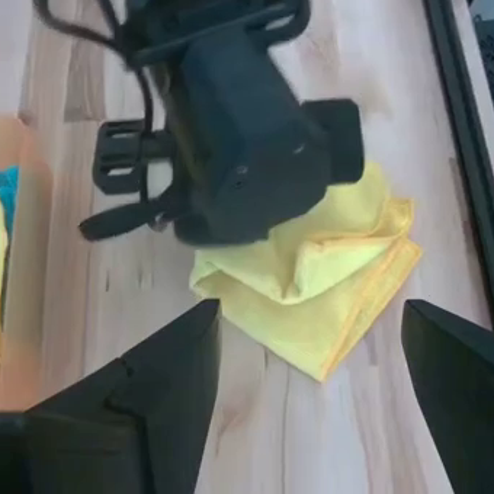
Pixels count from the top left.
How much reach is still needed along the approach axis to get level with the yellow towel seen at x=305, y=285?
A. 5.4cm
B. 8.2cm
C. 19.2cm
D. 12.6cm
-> C
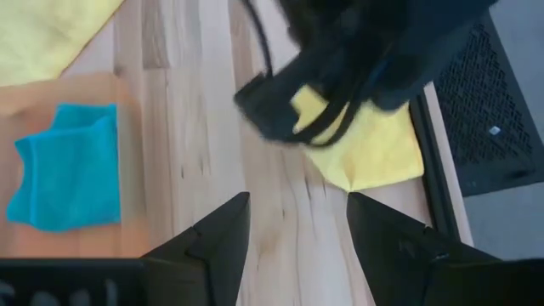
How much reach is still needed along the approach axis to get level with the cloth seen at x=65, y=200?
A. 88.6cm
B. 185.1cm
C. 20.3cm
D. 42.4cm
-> C
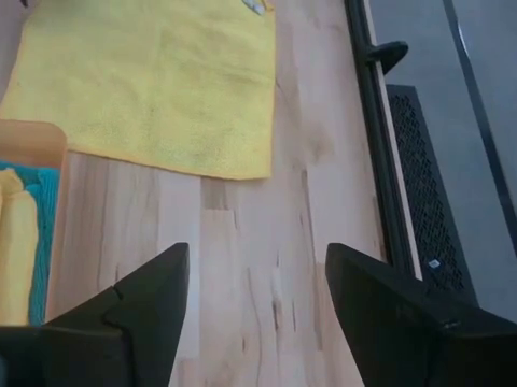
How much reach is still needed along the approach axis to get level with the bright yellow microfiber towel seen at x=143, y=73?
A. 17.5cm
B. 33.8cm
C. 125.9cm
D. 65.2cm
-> B
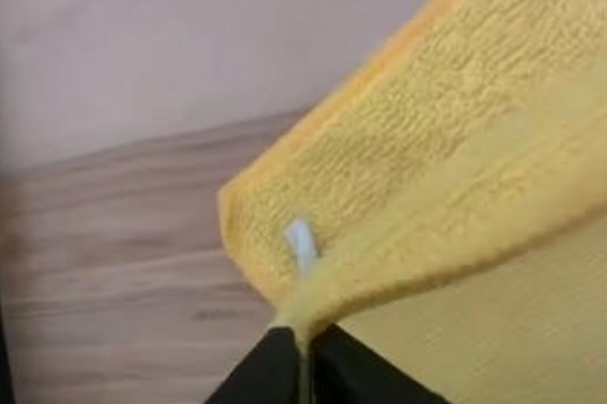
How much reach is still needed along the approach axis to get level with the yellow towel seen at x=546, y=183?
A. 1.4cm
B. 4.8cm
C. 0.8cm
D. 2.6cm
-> D
